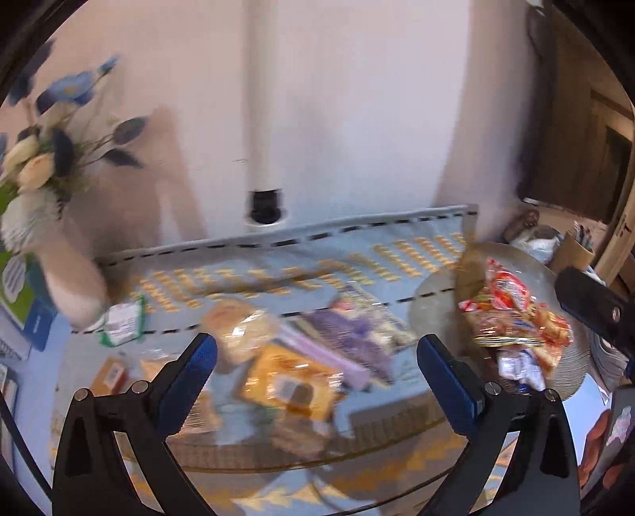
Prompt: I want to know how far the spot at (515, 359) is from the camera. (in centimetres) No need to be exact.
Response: That's 19 centimetres.

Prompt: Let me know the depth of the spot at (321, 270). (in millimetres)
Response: The depth is 291 millimetres.

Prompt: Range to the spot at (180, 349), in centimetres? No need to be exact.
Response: About 25 centimetres from the camera.

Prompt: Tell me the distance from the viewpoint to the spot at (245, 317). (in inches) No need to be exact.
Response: Somewhere near 8 inches.

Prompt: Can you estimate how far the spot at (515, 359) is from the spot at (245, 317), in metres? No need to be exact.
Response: Just about 0.29 metres.

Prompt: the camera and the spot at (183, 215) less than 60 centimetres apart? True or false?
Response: true

